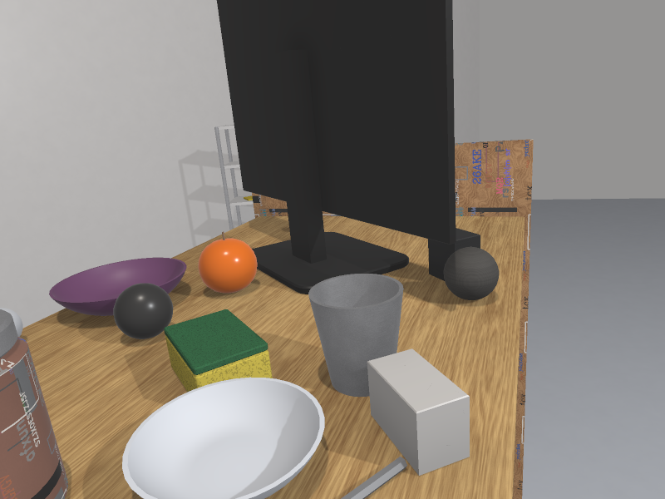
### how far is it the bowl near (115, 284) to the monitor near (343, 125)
364 millimeters

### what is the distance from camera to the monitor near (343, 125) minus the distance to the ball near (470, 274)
74 millimeters

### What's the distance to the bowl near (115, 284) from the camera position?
639 millimeters

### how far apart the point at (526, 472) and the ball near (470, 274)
1079 millimeters

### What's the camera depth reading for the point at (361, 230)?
840 millimeters

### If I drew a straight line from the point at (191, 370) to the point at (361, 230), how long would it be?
524 millimeters

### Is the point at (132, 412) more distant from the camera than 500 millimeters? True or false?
false

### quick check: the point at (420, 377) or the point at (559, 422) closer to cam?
the point at (420, 377)

